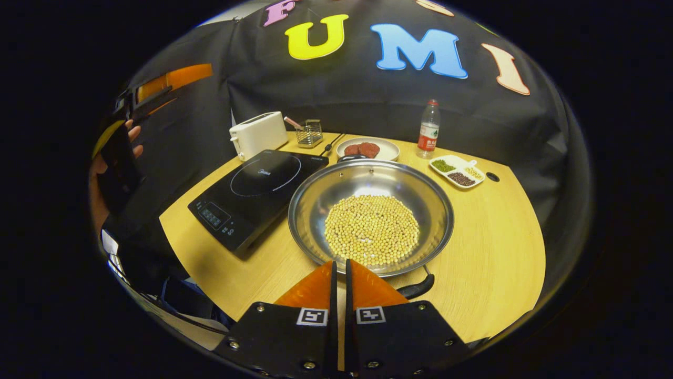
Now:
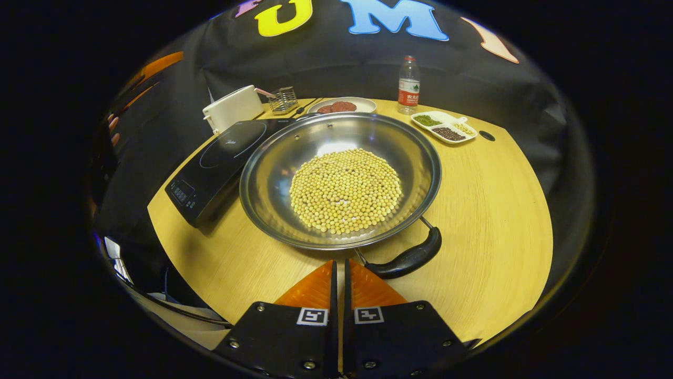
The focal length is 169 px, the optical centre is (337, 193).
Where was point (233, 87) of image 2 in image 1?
[255, 107]
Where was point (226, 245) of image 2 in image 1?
[267, 274]
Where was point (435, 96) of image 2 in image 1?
[449, 137]
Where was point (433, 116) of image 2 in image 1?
[448, 161]
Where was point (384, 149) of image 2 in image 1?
[410, 200]
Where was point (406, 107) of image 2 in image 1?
[424, 151]
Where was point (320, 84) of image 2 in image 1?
[344, 120]
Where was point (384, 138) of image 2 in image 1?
[412, 189]
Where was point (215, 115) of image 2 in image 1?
[243, 138]
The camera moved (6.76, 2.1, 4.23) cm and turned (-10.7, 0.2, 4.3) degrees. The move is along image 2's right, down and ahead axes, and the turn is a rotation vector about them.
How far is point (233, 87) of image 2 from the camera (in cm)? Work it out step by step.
Same point in image 1: (255, 107)
Lens distortion: too large to triangulate
Depth by eye: about 58.1 cm
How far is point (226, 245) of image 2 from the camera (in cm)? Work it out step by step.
Same point in image 1: (267, 274)
Lens distortion: too large to triangulate
Depth by eye: about 21.2 cm
